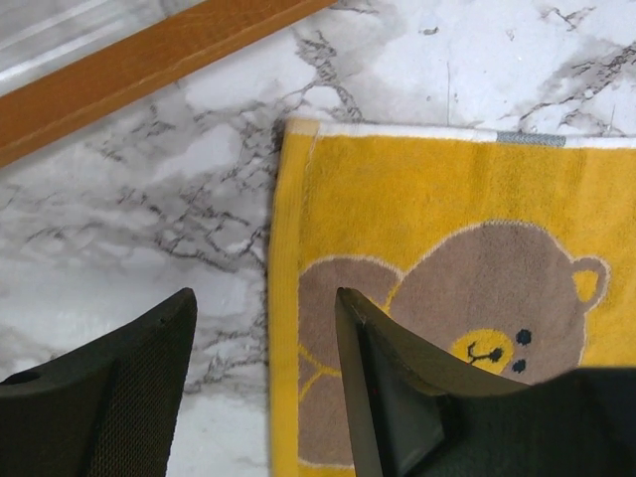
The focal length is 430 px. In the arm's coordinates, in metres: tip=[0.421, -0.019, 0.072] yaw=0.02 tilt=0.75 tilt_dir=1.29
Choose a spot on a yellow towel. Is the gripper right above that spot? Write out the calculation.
Yellow towel: pixel (518, 238)
Spot straight below the gripper: (237, 264)
Offset right in the image ≈ 0.159 m
Offset up in the image ≈ 0.006 m
Image right, in the arm's axes = (cos(yaw), sin(yaw)) = (cos(0.02), sin(0.02)) = (1.000, 0.020)
Image up, in the arm's axes = (-sin(yaw), cos(yaw)) = (-0.020, 1.000)
Move = offset right · image right + offset up · image up = 0.159 · (1.000, 0.020) + 0.006 · (-0.020, 1.000) = (0.159, 0.009) m
Goal = tip + move = (0.421, -0.019) + (0.159, 0.009) = (0.580, -0.010) m
Length of the move = √(0.159² + 0.009²) = 0.159 m
Lined up (within 0.02 m)? 0.159 ≥ 0.02, so no
